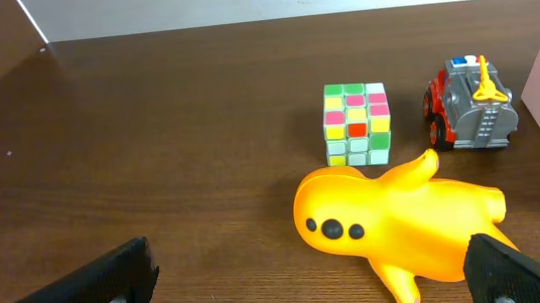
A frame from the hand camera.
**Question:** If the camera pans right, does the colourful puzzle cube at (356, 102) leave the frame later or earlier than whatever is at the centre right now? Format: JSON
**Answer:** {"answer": "later"}

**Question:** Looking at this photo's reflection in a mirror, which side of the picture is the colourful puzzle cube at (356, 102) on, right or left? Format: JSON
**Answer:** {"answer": "left"}

